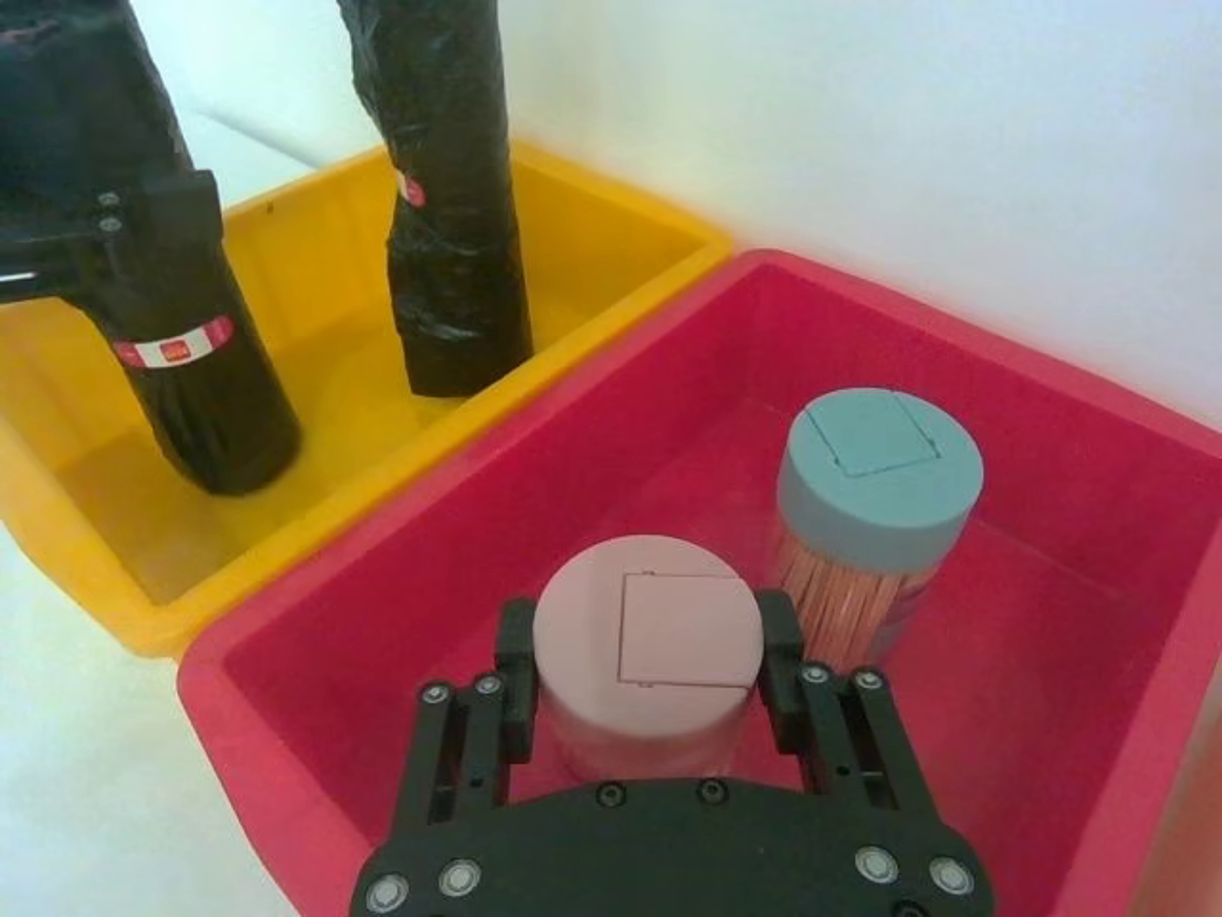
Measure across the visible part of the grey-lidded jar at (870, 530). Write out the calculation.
True size ≈ 4.4 cm
Edge pixels: (778, 487), (940, 563)
Size in pixels = √((940 - 778)² + (563 - 487)²) = 179 px
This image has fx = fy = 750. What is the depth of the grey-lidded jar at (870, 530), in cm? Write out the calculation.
Distance from the camera = focal length · true size / size in pixels = 750 · 4.4 / 179 = 18.4 cm
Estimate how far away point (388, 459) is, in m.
0.209
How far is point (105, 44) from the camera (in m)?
0.176
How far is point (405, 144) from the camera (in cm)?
24.3
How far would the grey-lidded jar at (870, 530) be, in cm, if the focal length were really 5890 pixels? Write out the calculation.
Distance from the camera = focal length · true size / size in pixels = 5890 · 4.4 / 179 = 144.8 cm
